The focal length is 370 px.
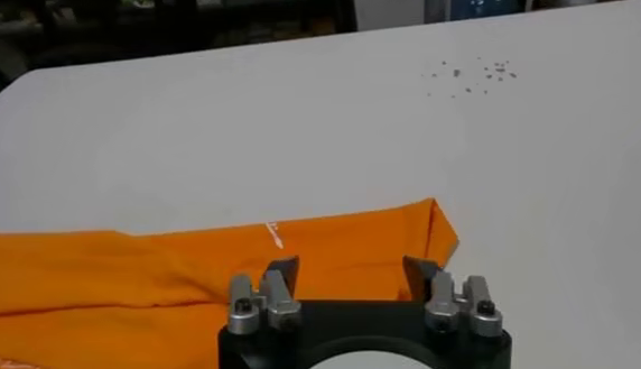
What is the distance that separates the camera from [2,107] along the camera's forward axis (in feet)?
2.299

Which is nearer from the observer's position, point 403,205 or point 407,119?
point 403,205

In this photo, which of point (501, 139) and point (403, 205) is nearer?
point (403, 205)

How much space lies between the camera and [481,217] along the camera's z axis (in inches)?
13.13

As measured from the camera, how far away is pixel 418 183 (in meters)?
0.375

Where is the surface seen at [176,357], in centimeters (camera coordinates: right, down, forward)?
(-11.4, 13.7, 29.8)

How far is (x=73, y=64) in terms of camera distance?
117.4 centimetres

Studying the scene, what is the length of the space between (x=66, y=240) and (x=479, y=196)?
44.2cm

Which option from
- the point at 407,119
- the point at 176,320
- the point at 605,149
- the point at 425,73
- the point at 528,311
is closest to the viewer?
the point at 528,311

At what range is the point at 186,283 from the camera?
1.114 feet

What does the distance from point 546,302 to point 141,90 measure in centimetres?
65.1

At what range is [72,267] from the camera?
39.0 centimetres

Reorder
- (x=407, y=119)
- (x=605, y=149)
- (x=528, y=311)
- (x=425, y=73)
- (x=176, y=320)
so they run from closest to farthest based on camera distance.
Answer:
(x=528, y=311)
(x=176, y=320)
(x=605, y=149)
(x=407, y=119)
(x=425, y=73)

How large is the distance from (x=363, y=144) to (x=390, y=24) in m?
1.368

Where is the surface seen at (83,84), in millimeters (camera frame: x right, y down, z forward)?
(-442, -186, 695)

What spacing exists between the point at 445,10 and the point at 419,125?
4.542 ft

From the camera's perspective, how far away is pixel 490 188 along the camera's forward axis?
0.351 metres

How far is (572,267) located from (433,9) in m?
1.597

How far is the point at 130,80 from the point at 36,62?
0.770m

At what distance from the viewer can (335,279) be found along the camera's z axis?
316 mm

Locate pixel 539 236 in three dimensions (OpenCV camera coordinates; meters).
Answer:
(0.190, 0.045, 0.309)

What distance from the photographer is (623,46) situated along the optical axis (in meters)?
0.449
